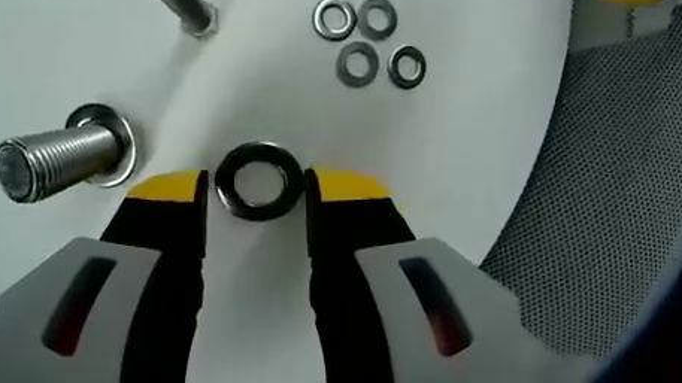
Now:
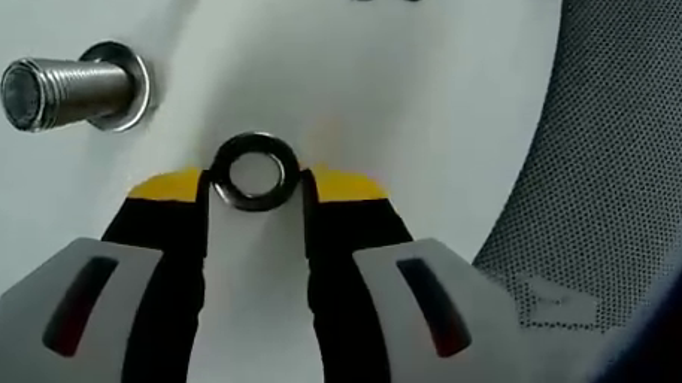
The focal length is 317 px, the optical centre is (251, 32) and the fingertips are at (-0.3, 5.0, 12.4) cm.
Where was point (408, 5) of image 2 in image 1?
[401, 92]
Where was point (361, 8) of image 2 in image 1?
[354, 92]
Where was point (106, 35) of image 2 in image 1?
[95, 95]
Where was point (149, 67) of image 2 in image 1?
[137, 131]
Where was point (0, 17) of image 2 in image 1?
out of view
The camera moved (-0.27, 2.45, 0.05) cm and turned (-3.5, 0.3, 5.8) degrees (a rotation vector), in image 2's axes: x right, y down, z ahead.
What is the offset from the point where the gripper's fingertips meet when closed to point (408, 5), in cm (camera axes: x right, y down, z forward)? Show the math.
Same point in image 1: (401, 92)
Lens distortion: too large to triangulate
Estimated depth ~ 13.0 cm
Right of the camera ~ 7.0 cm
Down from the camera ~ -1.2 cm
Offset = (right, down, depth) - fingertips = (7.0, -1.2, 13.0) - (-0.3, 5.0, 12.4) = (7.3, -6.2, 0.6) cm
Between the fingers? no
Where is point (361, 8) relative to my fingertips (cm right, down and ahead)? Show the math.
Same point in image 1: (354, 92)
Lens distortion: too large to triangulate
Estimated depth ~ 13.0 cm
Right of the camera ~ 4.7 cm
Down from the camera ~ -1.1 cm
Offset = (right, down, depth) - fingertips = (4.7, -1.1, 13.0) - (-0.3, 5.0, 12.4) = (5.0, -6.1, 0.6) cm
Between the fingers? no
